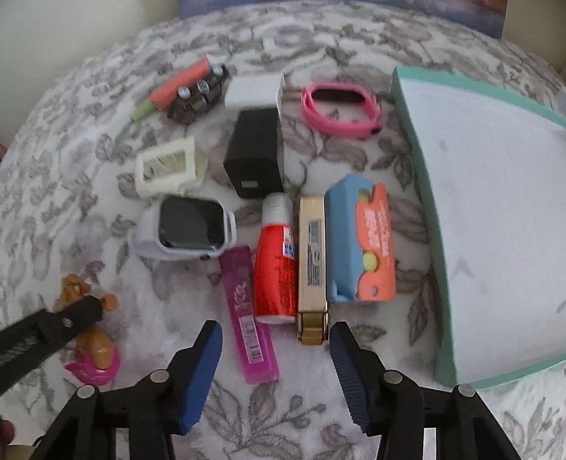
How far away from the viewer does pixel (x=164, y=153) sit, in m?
0.166 m.
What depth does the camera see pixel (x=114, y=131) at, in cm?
Close to 23.5 cm.
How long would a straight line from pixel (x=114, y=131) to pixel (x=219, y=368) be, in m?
Roughly 0.268 m.
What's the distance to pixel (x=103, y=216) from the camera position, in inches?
The depth is 7.5 in.
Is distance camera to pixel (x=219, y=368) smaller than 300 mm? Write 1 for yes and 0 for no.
1
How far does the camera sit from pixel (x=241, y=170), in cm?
That's 14.7 cm.
